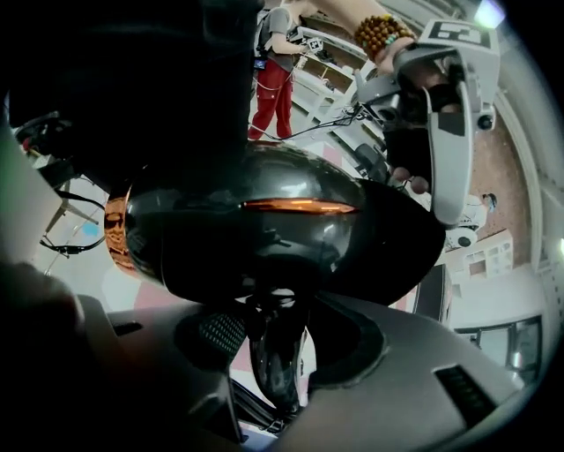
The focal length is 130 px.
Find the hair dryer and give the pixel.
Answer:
(238,222)

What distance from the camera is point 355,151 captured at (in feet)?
4.208

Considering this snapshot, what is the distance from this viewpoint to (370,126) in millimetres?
1527

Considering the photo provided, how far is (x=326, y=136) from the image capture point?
200.0 cm

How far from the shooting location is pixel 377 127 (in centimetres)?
150.5

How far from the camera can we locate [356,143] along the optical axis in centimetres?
191.1

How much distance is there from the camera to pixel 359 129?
184.4 cm

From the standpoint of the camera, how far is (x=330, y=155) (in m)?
0.350

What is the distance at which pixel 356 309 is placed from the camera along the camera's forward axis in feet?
0.172

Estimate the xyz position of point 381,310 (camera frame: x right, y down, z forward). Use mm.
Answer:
(48, 41, 48)

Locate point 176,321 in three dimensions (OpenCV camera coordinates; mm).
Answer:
(-44, 42, 40)
